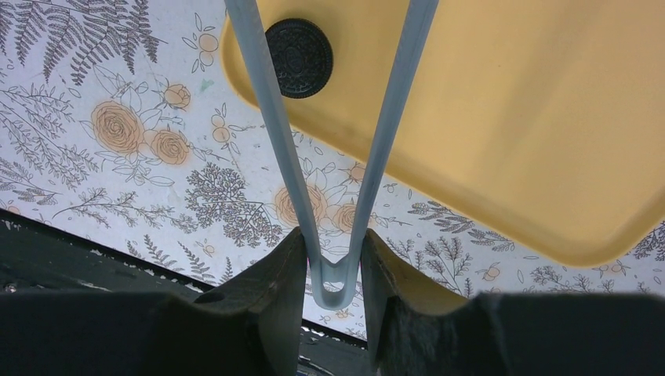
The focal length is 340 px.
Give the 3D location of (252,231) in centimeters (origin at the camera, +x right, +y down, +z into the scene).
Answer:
(-6.7, 3.2, 27.5)

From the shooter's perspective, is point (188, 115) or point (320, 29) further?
point (188, 115)

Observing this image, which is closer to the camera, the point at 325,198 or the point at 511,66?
the point at 511,66

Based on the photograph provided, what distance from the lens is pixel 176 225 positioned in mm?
280

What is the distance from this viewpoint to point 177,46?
0.221 metres

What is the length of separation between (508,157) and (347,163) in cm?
11.0

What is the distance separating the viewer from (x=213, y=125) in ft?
0.793

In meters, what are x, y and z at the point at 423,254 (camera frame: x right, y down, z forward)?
(0.069, 0.049, 0.268)

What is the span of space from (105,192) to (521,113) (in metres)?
0.316

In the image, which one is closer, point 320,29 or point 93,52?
point 320,29

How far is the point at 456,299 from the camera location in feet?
0.227

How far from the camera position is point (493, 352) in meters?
0.031

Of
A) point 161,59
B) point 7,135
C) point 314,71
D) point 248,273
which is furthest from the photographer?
point 7,135

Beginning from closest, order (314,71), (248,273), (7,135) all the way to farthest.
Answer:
(248,273), (314,71), (7,135)

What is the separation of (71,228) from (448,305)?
1.111ft

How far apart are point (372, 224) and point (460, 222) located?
0.066 metres

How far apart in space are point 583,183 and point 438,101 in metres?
0.117

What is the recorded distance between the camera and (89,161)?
0.263 metres

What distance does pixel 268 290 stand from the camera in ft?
0.255

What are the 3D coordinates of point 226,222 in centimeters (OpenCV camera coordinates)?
(-8.8, 2.4, 27.4)

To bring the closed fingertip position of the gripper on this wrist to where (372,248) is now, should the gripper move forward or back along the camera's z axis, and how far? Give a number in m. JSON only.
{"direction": "back", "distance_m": 0.037}

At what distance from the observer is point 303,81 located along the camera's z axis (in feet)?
0.681

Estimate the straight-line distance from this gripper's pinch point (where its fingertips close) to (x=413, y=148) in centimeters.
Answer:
11.0

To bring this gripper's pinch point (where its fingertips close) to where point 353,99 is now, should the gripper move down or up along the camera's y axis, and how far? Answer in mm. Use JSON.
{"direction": "up", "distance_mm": 79}

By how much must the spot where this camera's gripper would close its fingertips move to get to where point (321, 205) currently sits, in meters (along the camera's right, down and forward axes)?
(-0.010, -0.008, 0.110)

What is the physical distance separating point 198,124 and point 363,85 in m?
0.120

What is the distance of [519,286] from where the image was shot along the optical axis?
0.892 ft
